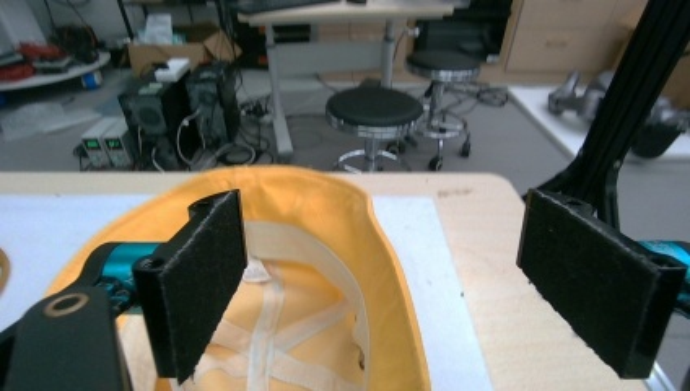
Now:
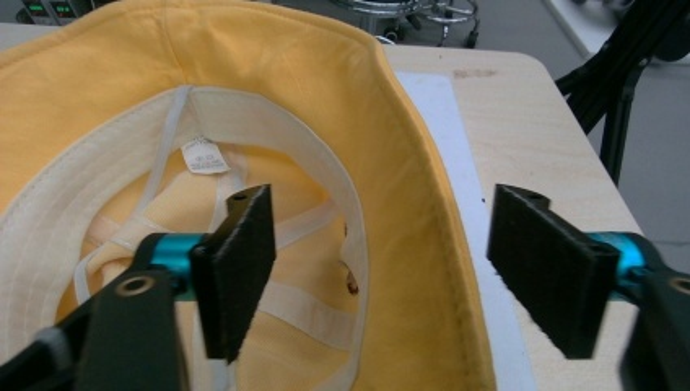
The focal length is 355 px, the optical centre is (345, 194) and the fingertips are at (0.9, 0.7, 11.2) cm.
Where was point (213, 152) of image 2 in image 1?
[258, 266]
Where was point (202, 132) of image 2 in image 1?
[251, 252]
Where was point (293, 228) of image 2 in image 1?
[318, 321]
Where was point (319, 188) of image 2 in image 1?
[336, 290]
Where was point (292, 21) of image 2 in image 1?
[315, 180]
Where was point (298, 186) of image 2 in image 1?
[321, 289]
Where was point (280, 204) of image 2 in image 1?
[308, 303]
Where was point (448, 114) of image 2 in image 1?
[432, 228]
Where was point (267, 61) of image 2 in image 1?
[299, 205]
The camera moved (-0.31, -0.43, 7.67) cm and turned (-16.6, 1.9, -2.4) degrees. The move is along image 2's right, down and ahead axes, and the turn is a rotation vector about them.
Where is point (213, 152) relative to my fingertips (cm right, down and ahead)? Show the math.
Same point in image 1: (258, 266)
Lens distortion: small
With the camera's turn undone = (258, 266) rotated by (16.6, -1.9, 2.4) degrees = (246, 158)
Disparity in x = 246 − 213 = 33 px
Pixels from centre = 246 − 345 = -99 px
Depth = (focal length × move right − pixels from centre × move ahead) ÷ disparity = (355 × (-0.31) − (-99) × 7.67) ÷ 33 = (-110.05 − (-759.33)) ÷ 33 = 649.28 ÷ 33 = 19.7 cm
Right of the camera = (x − centre x) × depth ÷ focal length = (213 − 345) × 19.7 ÷ 355 = -7.3 cm
Down from the camera = (y − centre y) × depth ÷ focal length = (152 − 194) × 19.7 ÷ 355 = -2.3 cm
Offset = (right, down, depth) − fingertips = (-7.3, -2.3, 19.7) − (0.9, 0.7, 11.2) = (-8.2, -3.0, 8.5) cm
Between the fingers? no
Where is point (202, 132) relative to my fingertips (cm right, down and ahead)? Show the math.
Same point in image 1: (251, 252)
Lens distortion: small
With the camera's turn undone = (251, 252) rotated by (16.6, -1.9, 2.4) degrees = (238, 144)
Disparity in x = 238 − 202 = 36 px
Pixels from centre = 238 − 345 = -107 px
Depth = (focal length × move right − pixels from centre × move ahead) ÷ disparity = (355 × (-0.31) − (-107) × 7.67) ÷ 36 = (-110.05 − (-820.69)) ÷ 36 = 710.64 ÷ 36 = 19.7 cm
Right of the camera = (x − centre x) × depth ÷ focal length = (202 − 345) × 19.7 ÷ 355 = -7.9 cm
Down from the camera = (y − centre y) × depth ÷ focal length = (132 − 194) × 19.7 ÷ 355 = -3.4 cm
Offset = (right, down, depth) − fingertips = (-7.9, -3.4, 19.7) − (0.9, 0.7, 11.2) = (-8.8, -4.1, 8.5) cm
Between the fingers? no
